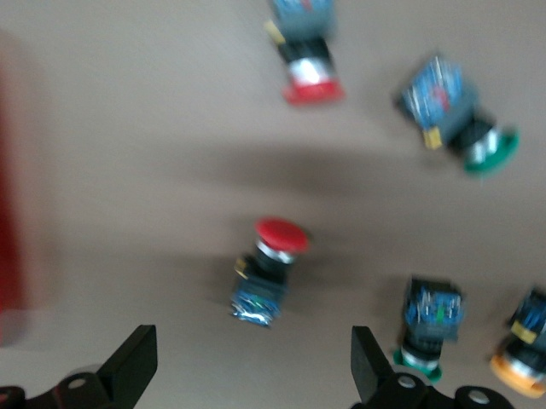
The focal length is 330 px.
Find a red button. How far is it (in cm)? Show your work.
Position in the image: (281, 234)
Edges: (257, 231), (307, 239)
Apparent size = √((307 − 257)² + (239 − 231)²) = 51 px
Actual size ≈ 3.9 cm
Distance from the camera = focal length × actual size / apparent size = 330 × 3.9 / 51 = 25.2 cm
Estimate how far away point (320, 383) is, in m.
0.304
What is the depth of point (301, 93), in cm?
20.9
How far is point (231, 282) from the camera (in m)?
0.274
